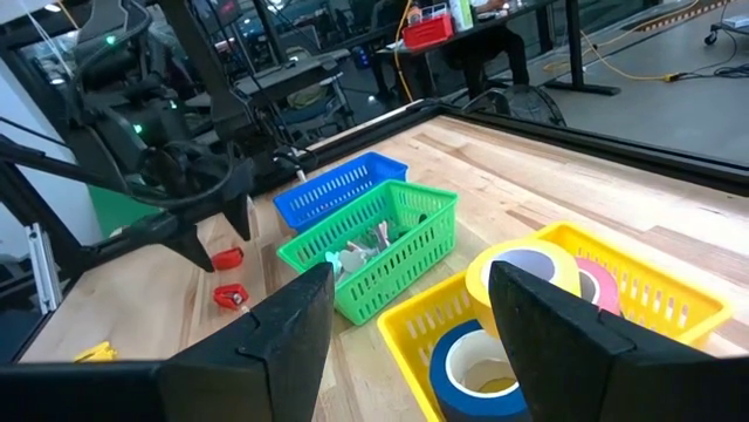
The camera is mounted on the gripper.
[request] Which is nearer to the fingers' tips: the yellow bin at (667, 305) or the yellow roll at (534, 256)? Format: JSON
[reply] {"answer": "yellow roll"}
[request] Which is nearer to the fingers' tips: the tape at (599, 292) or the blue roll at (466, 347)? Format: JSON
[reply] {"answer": "blue roll"}
